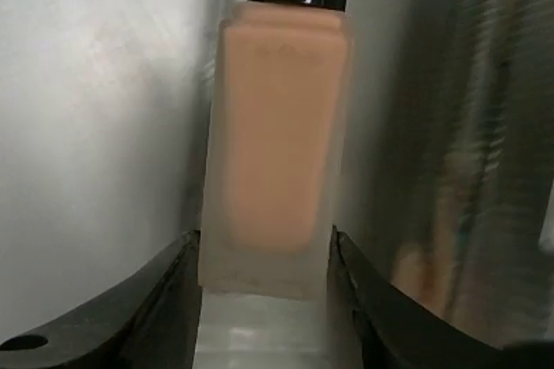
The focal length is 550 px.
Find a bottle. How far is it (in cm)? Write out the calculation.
Pixel: (285, 41)
Endpoints: (215, 76), (345, 88)
Apparent size = sqrt((345 - 215)^2 + (88 - 76)^2) = 131 px
Physical size ≈ 2.9 cm
Depth = focal length * physical size / apparent size = 550 * 2.9 / 131 = 12.2 cm
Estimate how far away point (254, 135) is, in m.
0.122
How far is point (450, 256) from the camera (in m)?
0.224
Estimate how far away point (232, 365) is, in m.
0.298
